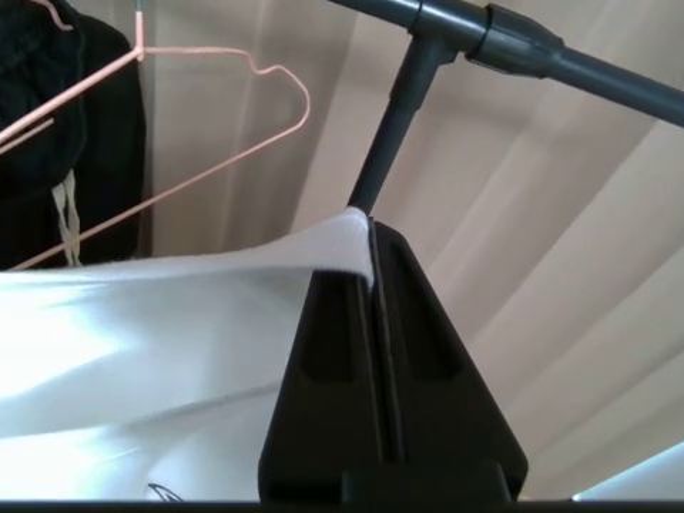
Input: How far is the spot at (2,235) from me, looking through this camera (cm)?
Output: 42.0 centimetres
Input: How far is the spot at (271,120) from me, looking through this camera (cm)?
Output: 60.6 centimetres
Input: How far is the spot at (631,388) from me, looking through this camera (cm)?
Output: 92.5 centimetres
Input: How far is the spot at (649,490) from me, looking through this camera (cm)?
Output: 108.8 centimetres
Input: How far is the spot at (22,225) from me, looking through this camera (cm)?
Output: 43.1 centimetres
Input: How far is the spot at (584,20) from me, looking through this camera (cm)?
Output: 48.9 centimetres
